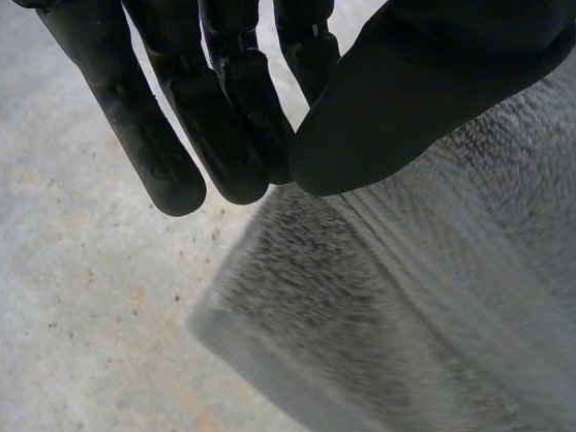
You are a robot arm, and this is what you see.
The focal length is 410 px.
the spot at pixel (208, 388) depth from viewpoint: 51 centimeters
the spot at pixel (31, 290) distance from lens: 58 centimeters
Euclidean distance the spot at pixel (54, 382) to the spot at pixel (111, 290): 14 centimeters
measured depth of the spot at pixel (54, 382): 54 centimeters
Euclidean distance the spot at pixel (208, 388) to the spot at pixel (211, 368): 2 centimeters
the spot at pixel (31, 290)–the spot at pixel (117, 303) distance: 13 centimeters
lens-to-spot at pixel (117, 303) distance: 55 centimeters
